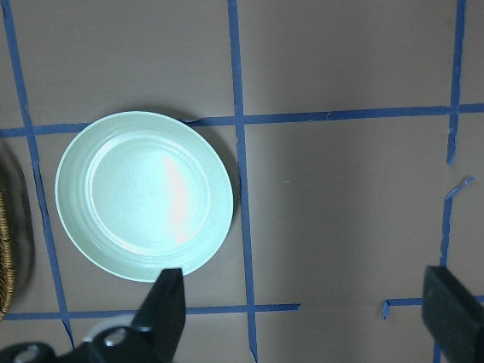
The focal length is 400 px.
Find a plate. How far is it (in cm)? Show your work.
Position in the image: (144, 196)
Edges: (58, 213), (228, 177)
Size in the image = sqrt((228 - 58)**2 + (213 - 177)**2) = 174 px
Actual size ~ 19.6 cm
Depth = focal length * actual size / size in the image = 400 * 19.6 / 174 = 45.1 cm
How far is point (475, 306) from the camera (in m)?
0.12
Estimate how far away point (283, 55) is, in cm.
42.6
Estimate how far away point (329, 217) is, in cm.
46.9
